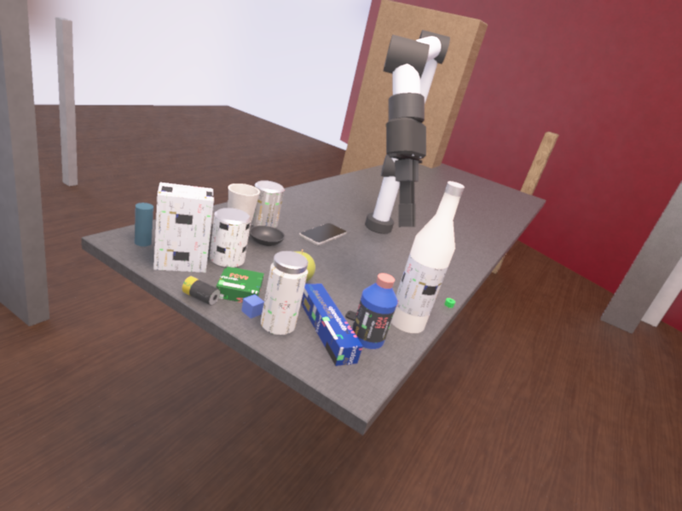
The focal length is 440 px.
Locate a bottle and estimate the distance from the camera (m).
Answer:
(427, 265), 0.820 m

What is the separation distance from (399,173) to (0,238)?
1.668 m

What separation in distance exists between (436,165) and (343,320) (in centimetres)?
167.4

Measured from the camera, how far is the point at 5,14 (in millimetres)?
1310

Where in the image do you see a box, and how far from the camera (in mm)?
[331, 325], 777 mm

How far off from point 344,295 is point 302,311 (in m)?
0.126

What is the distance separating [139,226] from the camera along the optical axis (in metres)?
0.922

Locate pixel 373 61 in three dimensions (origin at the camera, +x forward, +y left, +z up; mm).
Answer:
(2253, -166, 982)

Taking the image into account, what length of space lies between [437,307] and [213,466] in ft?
3.126

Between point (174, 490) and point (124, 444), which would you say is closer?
point (174, 490)

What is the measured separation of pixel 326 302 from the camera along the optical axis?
2.751 feet

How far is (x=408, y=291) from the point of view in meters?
0.855

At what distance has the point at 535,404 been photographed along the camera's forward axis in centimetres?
209.1

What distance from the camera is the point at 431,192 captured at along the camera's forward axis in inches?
72.50

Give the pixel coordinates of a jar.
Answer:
(284, 292)

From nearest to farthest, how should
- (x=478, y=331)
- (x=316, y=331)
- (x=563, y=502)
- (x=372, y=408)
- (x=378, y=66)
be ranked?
(x=372, y=408) < (x=316, y=331) < (x=563, y=502) < (x=378, y=66) < (x=478, y=331)

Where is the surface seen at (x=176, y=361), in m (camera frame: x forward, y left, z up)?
(1.810, 0.667, -0.432)

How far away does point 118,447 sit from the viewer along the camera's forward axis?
1.421 metres

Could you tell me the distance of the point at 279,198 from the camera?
112.7 cm

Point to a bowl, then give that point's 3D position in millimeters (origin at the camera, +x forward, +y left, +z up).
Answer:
(267, 235), at (1115, 185, 50)

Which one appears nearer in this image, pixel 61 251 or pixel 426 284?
pixel 426 284
